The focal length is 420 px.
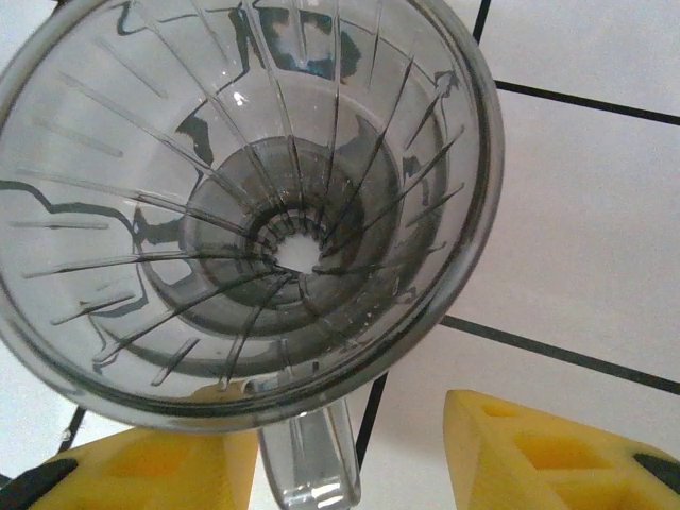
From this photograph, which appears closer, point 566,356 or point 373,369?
point 373,369

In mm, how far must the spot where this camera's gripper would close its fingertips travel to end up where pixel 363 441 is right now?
54

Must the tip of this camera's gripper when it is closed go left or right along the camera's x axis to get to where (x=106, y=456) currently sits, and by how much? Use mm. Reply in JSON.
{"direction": "left", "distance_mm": 38}

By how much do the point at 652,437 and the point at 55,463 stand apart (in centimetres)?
16.0

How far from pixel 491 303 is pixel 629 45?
12.4cm

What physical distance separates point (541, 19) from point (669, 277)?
11.7cm

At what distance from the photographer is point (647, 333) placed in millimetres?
140

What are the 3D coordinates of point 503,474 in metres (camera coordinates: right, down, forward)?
(0.024, 0.031, 0.061)

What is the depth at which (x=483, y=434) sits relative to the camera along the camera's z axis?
6.9 cm

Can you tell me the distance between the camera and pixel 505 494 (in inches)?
2.37

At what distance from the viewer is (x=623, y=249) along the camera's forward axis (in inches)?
5.85

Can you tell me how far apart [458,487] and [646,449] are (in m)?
0.04

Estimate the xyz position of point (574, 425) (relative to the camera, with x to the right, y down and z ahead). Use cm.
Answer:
(4.0, 2.8, 7.1)

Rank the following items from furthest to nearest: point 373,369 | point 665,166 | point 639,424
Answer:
1. point 665,166
2. point 639,424
3. point 373,369

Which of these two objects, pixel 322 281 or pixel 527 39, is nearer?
pixel 322 281

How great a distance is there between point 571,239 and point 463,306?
4.7 centimetres

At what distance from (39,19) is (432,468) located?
0.26 m

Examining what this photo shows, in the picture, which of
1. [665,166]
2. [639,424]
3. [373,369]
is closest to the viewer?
[373,369]

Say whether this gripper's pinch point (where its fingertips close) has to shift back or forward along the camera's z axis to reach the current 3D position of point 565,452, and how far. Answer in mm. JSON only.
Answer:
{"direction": "back", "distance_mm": 24}

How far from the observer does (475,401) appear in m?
0.08

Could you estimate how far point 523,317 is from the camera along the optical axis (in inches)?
5.72

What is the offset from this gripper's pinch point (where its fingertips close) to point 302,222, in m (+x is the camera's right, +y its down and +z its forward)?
(-0.016, -0.048, 0.061)

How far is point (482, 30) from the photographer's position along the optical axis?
0.585 feet

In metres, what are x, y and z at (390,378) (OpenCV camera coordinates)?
(0.017, 0.041, 0.144)

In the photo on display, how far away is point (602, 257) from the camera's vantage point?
0.15 metres

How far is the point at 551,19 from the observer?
0.579 feet
